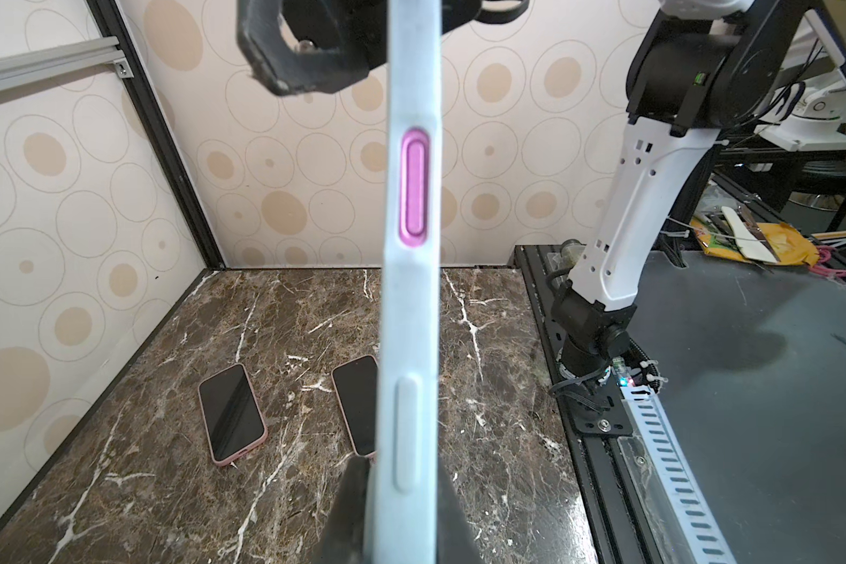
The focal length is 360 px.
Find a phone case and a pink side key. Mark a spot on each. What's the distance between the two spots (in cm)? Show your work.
Phone case: at (410, 292), depth ≈ 6.3 cm
Pink side key: at (413, 193), depth ≈ 6.5 cm
Difference in the image plane ≈ 1.7 cm
Depth difference = 6.5 − 6.3 = 0.2 cm
Distance = √(difference in the image plane² + depth difference²) = √(1.7² + 0.2²) = 1.7 cm
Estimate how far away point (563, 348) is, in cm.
52.1
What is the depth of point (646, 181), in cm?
35.0
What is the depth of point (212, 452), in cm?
49.0
